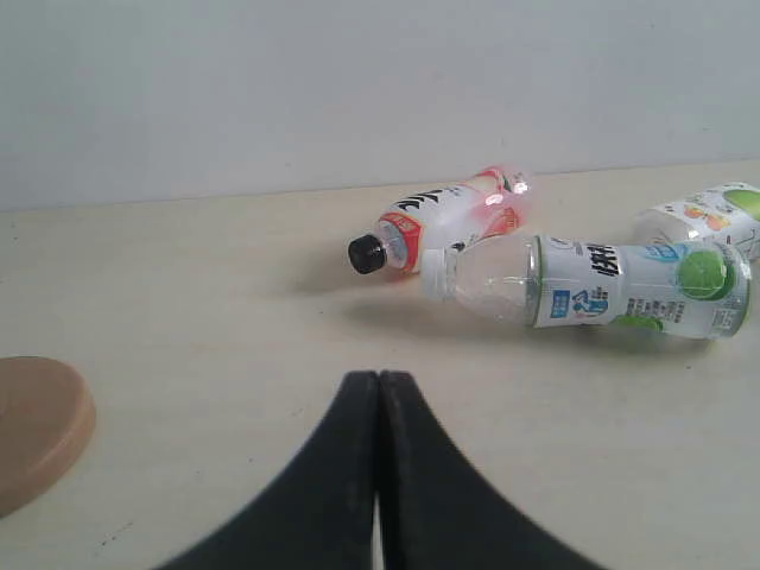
**what in-plane offset gets the end effector aligned with the round tan wooden disc in the wrist cam view
1. 20.4 centimeters left and 14.5 centimeters down 2. 20.4 centimeters left and 14.5 centimeters up 3. 20.4 centimeters right and 14.5 centimeters down 4. 20.4 centimeters right and 14.5 centimeters up**
1.

**Can you tell how far the round tan wooden disc is from the camera?
1. 34.9 centimeters 2. 19.0 centimeters**
1.

**What side-to-side motion aligns the claw with the black cap?**
1.1 centimeters left.

**remaining gripper advance to the black cap?
1. 62.1 centimeters 2. 111.8 centimeters 3. 34.5 centimeters 4. 201.2 centimeters**
3.

